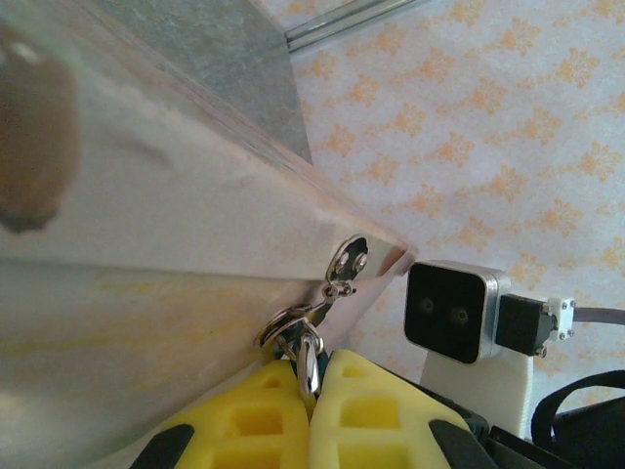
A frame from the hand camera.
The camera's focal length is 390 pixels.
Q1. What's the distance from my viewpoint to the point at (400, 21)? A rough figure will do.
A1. 65 cm.

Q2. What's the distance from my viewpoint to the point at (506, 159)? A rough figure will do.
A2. 60 cm.

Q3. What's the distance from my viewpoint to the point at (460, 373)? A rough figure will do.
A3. 19 cm.

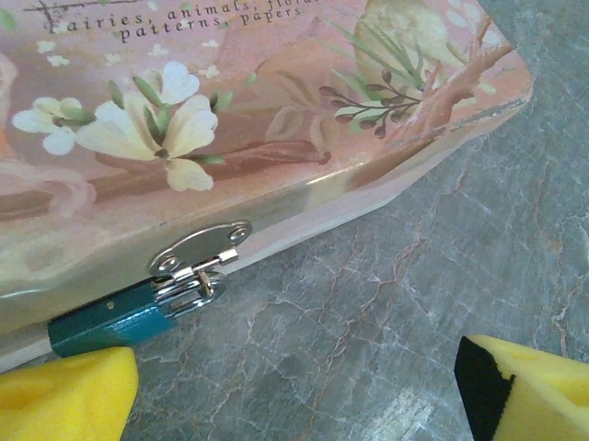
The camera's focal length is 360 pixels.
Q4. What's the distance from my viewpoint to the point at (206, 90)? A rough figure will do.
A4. 8 cm.

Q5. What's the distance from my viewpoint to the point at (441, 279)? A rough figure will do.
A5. 18 cm.

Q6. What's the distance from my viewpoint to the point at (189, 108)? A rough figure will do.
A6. 8 cm.

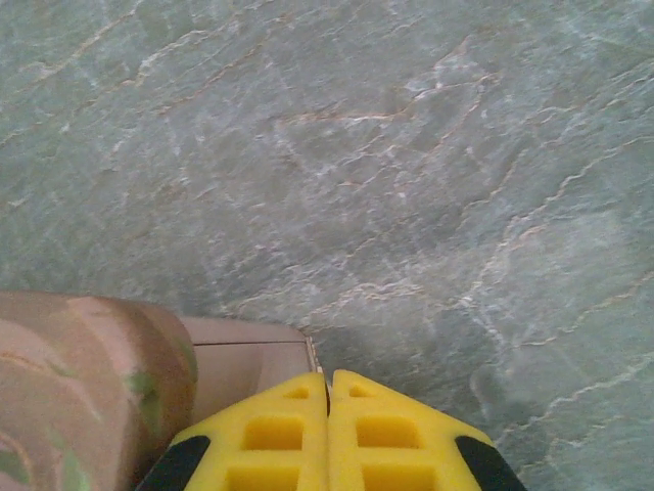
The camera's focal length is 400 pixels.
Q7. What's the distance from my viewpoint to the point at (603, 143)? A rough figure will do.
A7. 13 cm.

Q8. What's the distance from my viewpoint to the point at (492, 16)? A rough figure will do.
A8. 15 cm.

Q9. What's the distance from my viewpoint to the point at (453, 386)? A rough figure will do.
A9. 12 cm.

